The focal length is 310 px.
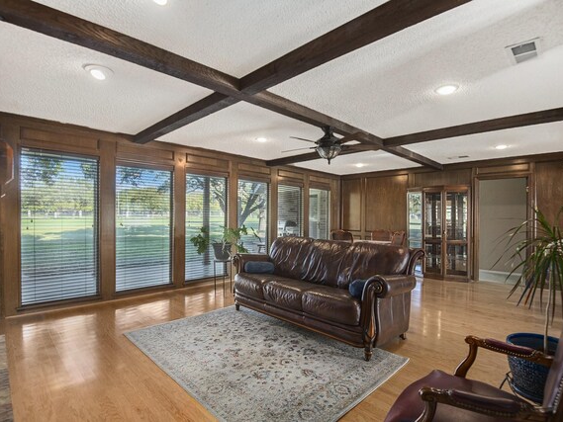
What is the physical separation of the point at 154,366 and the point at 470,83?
3.65 meters

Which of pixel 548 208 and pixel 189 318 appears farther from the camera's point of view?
pixel 548 208

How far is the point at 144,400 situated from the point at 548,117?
4658 mm

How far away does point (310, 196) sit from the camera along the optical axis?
7.88 metres

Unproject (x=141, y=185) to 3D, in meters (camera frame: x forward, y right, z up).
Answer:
(4.88, -2.21, 0.41)

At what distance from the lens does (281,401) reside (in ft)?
6.91

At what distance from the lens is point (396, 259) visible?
3348 millimetres

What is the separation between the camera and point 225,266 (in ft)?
19.1

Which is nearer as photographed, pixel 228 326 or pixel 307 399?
pixel 307 399

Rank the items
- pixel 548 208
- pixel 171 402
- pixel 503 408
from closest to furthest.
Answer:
1. pixel 503 408
2. pixel 171 402
3. pixel 548 208

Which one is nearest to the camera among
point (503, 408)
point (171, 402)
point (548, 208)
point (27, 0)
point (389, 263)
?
point (503, 408)

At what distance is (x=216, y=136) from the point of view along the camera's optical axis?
4.71 metres

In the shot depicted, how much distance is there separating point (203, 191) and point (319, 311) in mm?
3461

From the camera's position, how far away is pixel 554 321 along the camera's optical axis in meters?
3.78

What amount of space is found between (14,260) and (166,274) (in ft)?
6.52

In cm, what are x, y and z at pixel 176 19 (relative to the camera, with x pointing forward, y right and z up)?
(188, -64, 117)

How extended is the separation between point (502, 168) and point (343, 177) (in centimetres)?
363

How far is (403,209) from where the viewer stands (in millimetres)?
7409

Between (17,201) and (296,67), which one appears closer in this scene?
(296,67)

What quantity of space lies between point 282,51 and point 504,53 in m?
1.60

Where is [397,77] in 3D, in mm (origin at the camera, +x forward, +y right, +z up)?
(2608, 983, 1134)

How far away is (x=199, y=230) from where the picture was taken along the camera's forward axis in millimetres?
5526

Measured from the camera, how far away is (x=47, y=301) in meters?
4.02
